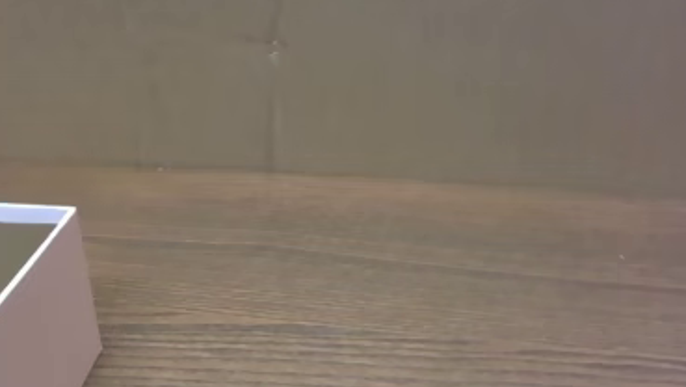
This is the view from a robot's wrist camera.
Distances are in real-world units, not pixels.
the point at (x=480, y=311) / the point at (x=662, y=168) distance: 290 mm
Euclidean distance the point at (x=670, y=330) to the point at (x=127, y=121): 506 mm
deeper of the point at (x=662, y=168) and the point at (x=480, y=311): The point at (x=662, y=168)
